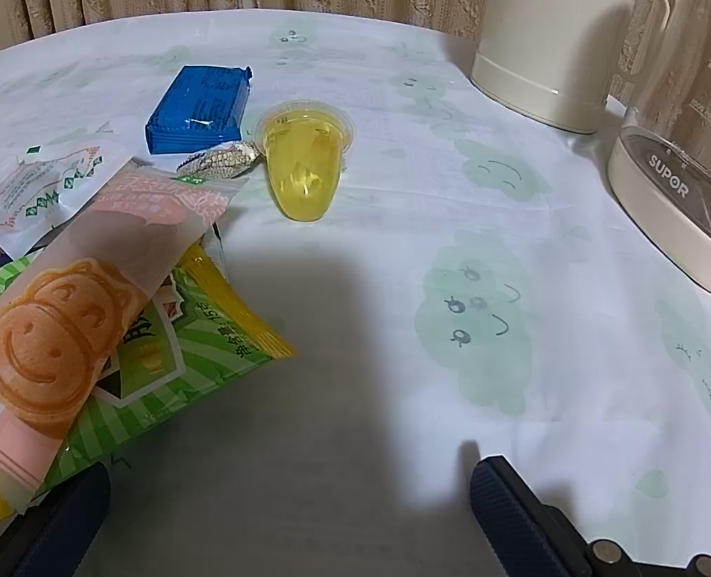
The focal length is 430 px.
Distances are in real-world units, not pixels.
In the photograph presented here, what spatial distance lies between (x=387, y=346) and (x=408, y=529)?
59mm

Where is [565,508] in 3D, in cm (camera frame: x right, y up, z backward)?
(6.6, -6.3, -10.5)

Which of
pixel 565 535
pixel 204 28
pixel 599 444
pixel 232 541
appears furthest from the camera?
pixel 204 28

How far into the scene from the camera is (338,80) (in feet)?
0.976

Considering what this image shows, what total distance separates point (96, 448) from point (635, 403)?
174 millimetres

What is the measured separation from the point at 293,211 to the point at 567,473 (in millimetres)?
141

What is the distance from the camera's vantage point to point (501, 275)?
0.555 ft

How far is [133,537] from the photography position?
0.280 feet

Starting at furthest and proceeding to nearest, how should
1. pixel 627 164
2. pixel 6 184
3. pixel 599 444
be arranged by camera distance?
pixel 627 164 → pixel 6 184 → pixel 599 444

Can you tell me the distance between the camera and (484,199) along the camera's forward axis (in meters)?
0.206

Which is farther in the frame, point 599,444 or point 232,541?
point 599,444

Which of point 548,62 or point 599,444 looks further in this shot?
point 548,62

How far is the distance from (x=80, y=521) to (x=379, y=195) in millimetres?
174

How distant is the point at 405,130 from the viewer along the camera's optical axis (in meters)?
0.248

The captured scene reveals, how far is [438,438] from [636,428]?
80mm

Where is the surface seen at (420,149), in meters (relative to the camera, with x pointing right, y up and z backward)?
(0.038, 0.079, -0.232)

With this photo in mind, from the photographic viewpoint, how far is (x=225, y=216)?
17.4 cm

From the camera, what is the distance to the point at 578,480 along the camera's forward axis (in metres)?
0.111

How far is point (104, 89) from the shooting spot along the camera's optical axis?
0.281 metres

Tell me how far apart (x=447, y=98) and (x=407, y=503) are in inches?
11.22

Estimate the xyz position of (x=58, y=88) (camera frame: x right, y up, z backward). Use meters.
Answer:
(-0.258, 0.196, -0.289)

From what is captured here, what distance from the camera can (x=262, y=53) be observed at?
1.101 feet

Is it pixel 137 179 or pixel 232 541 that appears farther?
pixel 137 179
